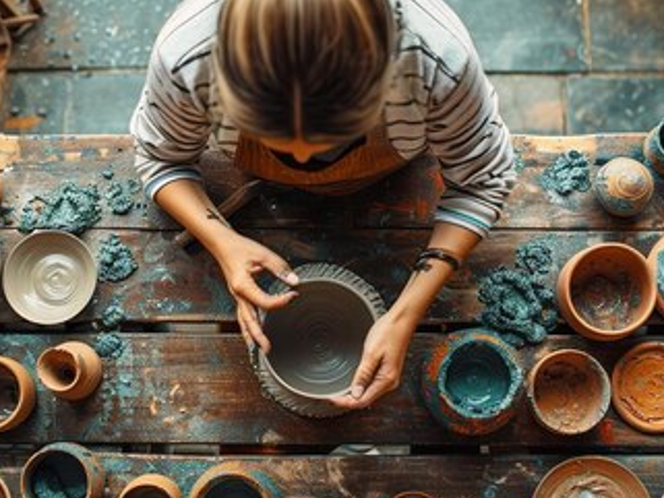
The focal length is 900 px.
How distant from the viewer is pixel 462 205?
2.27m

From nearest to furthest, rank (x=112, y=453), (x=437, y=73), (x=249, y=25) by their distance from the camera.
1. (x=249, y=25)
2. (x=437, y=73)
3. (x=112, y=453)

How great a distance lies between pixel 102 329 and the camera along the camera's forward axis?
2.43m

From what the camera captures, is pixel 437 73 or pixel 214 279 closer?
pixel 437 73

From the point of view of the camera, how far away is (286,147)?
178 cm

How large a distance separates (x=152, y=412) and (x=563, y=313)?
1135mm

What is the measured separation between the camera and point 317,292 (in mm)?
2372

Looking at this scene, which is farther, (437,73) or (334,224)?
(334,224)

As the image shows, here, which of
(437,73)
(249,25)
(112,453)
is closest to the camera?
(249,25)

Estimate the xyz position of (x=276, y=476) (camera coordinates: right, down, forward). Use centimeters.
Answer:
(-15, 60, 234)

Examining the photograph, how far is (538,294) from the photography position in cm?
246

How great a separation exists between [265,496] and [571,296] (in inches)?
38.5

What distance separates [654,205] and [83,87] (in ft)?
7.38

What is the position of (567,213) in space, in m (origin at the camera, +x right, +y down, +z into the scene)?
(0.66, -0.10, 2.55)

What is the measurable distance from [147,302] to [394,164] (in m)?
0.77

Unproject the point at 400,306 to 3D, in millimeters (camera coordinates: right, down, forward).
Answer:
(166, 142, 2202)

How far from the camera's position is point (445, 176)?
7.47ft

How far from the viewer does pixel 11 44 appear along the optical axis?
3633 mm

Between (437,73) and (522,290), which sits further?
(522,290)

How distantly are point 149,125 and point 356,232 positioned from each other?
0.66 meters

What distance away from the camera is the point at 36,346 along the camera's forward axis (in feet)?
7.89

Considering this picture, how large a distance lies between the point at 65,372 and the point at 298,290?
68 centimetres

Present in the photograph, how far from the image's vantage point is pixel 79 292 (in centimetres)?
244
